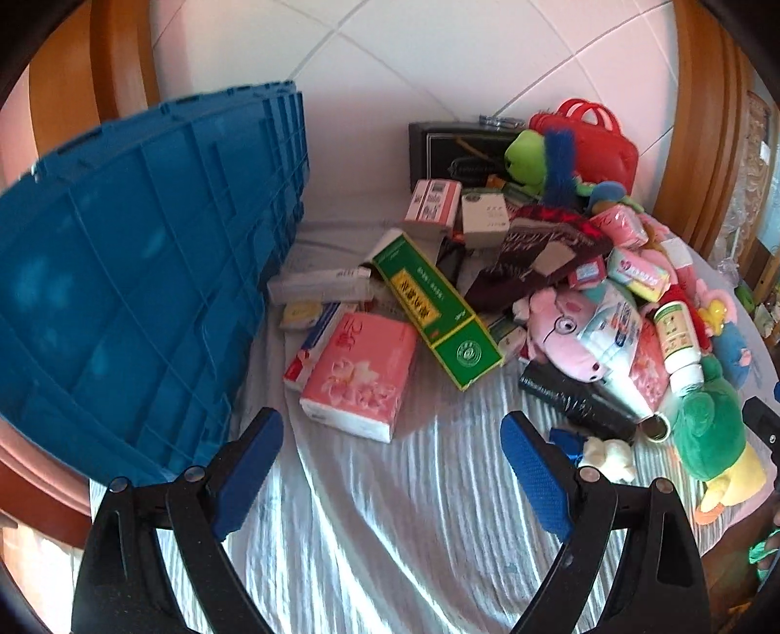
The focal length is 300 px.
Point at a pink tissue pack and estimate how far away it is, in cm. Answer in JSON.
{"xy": [353, 390], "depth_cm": 25.7}
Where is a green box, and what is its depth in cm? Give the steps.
Pixel: (448, 324)
Endpoints: (414, 323), (457, 292)
Size in pixels = sqrt((457 - 414)^2 + (323 - 292)^2) = 53 px
Physical size ≈ 5.4 cm
Distance = focal length * physical size / size in pixels = 300 * 5.4 / 53 = 30.6 cm
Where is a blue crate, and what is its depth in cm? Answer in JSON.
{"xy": [145, 238], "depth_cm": 12.2}
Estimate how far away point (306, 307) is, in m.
0.382
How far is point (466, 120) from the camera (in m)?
0.573
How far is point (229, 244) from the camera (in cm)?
21.9
